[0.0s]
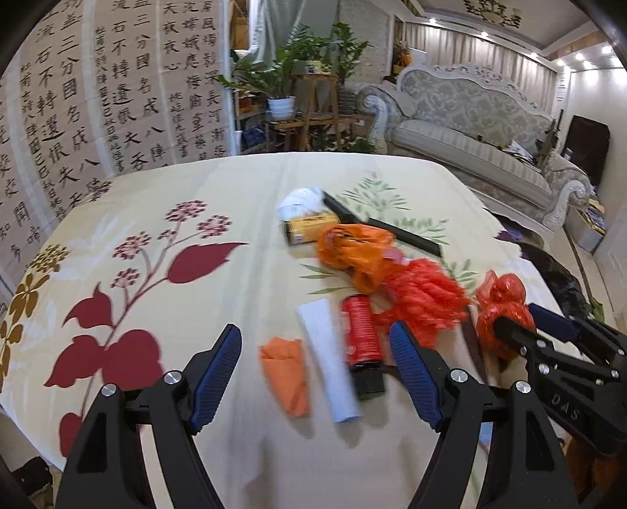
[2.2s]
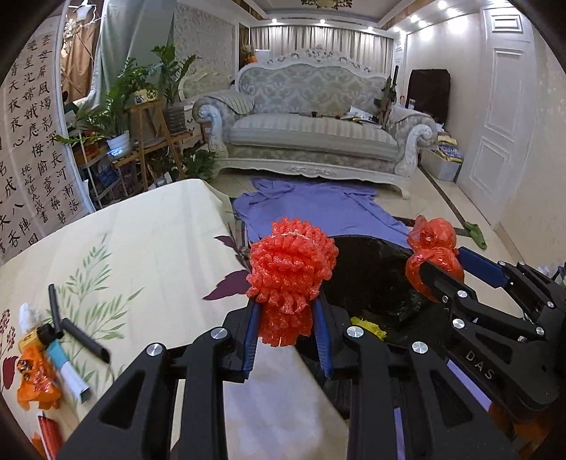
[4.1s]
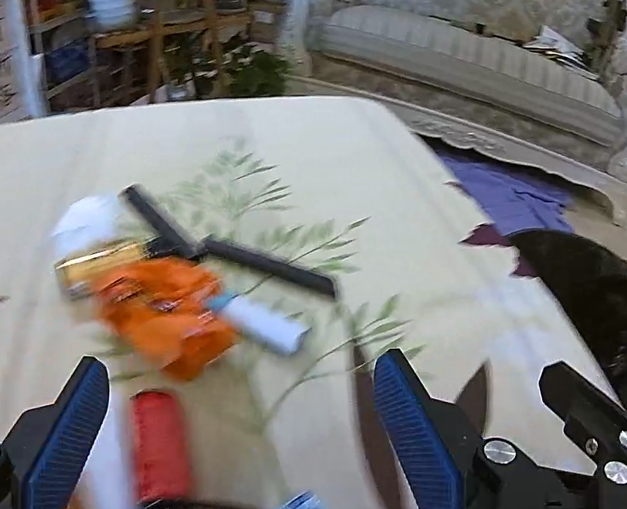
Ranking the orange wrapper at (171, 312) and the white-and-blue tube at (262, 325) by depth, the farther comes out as the white-and-blue tube.
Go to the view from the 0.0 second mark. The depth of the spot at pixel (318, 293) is 196 millimetres.
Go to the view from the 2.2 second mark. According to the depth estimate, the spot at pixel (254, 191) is 1534 millimetres from the camera.
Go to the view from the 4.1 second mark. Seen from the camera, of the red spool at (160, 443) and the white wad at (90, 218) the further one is the white wad.
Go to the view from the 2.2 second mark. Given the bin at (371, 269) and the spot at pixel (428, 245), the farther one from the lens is the bin at (371, 269).
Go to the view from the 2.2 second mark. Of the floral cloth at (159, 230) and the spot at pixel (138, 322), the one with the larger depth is the floral cloth at (159, 230).
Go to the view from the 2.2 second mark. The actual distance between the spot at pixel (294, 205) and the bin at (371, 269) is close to 1068 millimetres.
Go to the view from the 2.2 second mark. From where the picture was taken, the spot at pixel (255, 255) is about 112 millimetres away.
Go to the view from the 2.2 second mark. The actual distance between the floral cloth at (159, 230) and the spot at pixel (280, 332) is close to 219 millimetres.
